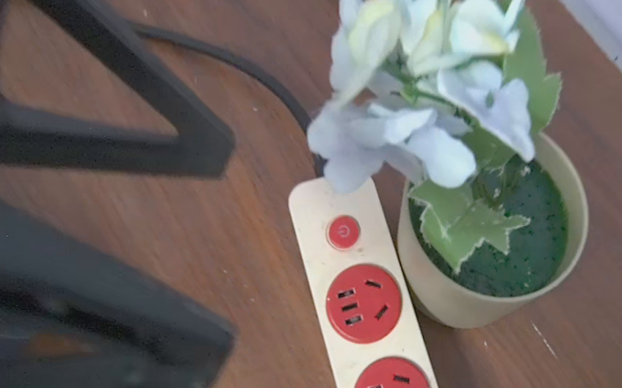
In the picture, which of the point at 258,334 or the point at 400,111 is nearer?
the point at 400,111

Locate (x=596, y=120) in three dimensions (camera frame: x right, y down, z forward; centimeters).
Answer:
(19.7, -4.8, 31.7)

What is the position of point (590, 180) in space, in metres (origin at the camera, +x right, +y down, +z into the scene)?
(0.184, -0.009, 0.300)

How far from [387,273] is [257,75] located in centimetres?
15.1

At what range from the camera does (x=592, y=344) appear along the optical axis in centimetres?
25.8

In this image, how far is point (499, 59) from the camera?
0.161m

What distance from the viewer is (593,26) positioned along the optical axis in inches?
13.82

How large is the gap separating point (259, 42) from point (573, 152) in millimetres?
219

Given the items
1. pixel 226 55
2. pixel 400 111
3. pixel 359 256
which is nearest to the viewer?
pixel 400 111

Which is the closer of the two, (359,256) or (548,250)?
(548,250)

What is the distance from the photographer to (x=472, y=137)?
0.172 m

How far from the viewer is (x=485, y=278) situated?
8.32 inches

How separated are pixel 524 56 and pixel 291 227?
0.164 m

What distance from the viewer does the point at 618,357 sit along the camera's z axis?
25.4 cm

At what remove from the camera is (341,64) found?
0.174 m

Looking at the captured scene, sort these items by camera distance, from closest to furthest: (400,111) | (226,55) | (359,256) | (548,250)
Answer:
(400,111) → (548,250) → (359,256) → (226,55)

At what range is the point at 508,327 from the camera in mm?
264

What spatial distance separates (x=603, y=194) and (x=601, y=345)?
93mm

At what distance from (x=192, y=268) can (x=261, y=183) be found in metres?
0.061

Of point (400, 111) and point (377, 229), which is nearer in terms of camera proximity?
point (400, 111)

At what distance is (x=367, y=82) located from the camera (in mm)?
171

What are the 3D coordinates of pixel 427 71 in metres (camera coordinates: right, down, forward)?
(0.039, -0.037, 0.160)

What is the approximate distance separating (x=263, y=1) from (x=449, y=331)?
0.239 m
